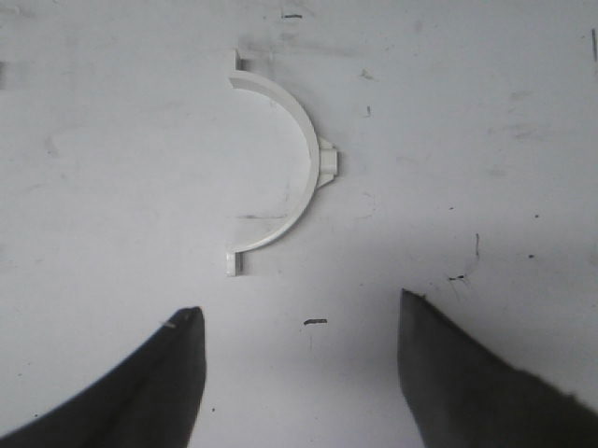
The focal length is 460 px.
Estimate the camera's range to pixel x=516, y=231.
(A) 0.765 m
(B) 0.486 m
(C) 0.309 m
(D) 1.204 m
C
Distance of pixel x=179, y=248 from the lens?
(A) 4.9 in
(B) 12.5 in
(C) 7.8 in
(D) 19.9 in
B
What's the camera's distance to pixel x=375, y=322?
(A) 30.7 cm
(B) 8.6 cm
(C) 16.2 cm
A
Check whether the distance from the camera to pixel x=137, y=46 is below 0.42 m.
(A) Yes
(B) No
A
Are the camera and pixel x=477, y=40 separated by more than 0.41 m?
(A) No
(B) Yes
A
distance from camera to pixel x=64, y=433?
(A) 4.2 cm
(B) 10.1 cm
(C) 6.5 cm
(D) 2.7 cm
C
